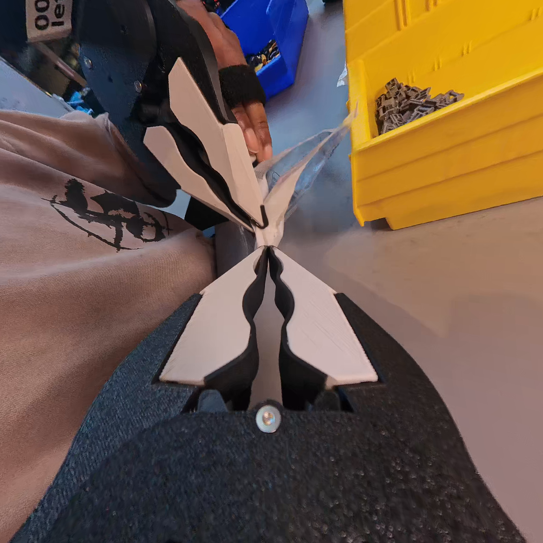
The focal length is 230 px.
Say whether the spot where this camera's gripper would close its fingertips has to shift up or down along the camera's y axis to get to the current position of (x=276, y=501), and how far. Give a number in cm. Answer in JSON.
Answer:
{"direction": "down", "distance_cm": 5.5}

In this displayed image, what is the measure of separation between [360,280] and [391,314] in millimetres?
37

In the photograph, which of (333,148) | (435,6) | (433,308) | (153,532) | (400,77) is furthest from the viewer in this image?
(400,77)

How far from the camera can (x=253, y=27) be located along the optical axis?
1.778 ft

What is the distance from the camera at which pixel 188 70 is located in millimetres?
126

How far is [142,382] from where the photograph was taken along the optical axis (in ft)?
0.205

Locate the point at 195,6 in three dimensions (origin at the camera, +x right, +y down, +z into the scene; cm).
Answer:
(-4.9, -17.2, 14.8)

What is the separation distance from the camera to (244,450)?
46 mm

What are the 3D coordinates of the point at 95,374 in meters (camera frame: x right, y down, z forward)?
(-0.137, 0.080, 0.177)

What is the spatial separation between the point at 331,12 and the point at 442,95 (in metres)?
0.421

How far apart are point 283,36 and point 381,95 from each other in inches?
9.93

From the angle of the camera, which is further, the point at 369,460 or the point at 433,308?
the point at 433,308

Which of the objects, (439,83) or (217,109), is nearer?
(217,109)

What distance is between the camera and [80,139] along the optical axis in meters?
0.305

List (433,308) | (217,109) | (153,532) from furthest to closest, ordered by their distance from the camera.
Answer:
1. (433,308)
2. (217,109)
3. (153,532)

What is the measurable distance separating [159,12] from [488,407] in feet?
0.897

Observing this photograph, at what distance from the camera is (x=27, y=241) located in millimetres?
200

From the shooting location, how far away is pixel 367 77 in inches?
9.86

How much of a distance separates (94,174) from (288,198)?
0.308m

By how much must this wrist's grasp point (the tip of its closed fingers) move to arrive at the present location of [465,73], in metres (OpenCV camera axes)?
(0.185, -0.175, 0.065)

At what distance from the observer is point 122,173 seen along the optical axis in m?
0.333

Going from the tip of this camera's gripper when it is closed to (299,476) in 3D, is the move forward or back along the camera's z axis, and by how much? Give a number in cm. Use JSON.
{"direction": "back", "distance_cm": 10.9}

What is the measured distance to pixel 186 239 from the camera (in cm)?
31.5

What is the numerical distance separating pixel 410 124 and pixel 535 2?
241 millimetres

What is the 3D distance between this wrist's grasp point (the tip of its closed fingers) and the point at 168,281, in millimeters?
150

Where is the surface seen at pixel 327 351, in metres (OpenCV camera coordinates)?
(0.018, 0.025, 0.071)

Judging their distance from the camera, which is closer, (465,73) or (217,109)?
(217,109)
